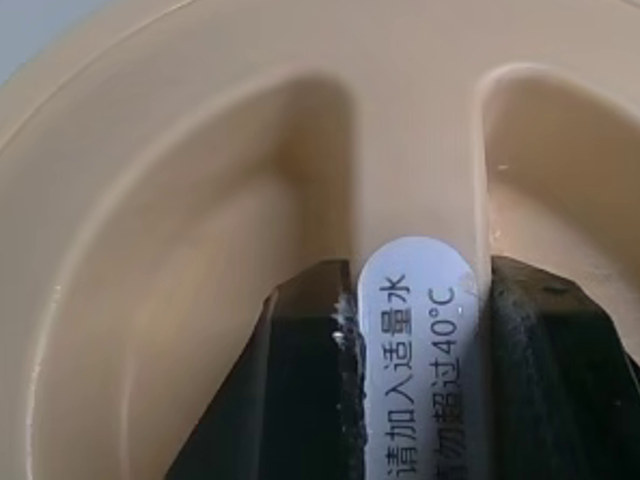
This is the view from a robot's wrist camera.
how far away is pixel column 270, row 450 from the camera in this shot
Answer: 0.065 m
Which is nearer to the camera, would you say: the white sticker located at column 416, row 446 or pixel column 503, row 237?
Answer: The white sticker located at column 416, row 446
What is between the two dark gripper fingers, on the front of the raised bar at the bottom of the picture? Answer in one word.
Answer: Sticker
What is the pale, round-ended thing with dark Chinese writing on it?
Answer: A white label sticker
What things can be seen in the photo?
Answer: A cream plastic object with two recesses, a white label with Chinese text, and two dark gripper fingers.
